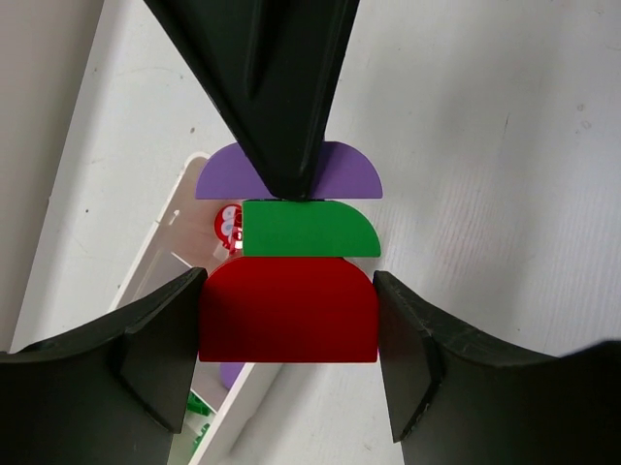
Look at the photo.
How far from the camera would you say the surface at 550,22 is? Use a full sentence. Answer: The distance from the camera to the surface at 550,22 is 0.314 meters.
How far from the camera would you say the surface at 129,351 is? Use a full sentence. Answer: The distance from the camera to the surface at 129,351 is 0.083 meters.
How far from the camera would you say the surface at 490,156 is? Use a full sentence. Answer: The distance from the camera to the surface at 490,156 is 0.319 meters.
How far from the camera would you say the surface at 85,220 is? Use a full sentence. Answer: The distance from the camera to the surface at 85,220 is 0.493 meters.
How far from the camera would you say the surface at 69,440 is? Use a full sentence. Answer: The distance from the camera to the surface at 69,440 is 0.066 meters.
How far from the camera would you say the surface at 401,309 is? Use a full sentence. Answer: The distance from the camera to the surface at 401,309 is 0.104 meters.
